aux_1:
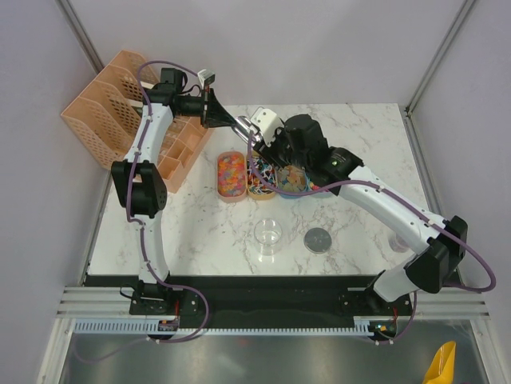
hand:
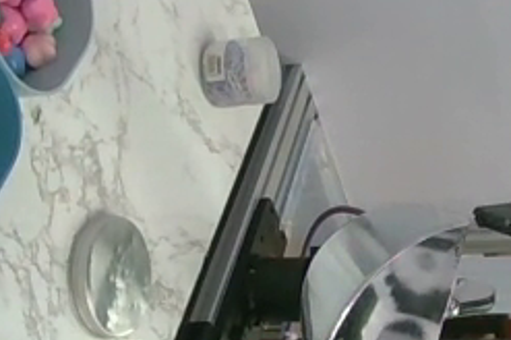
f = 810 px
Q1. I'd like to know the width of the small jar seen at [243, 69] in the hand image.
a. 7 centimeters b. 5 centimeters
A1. a.

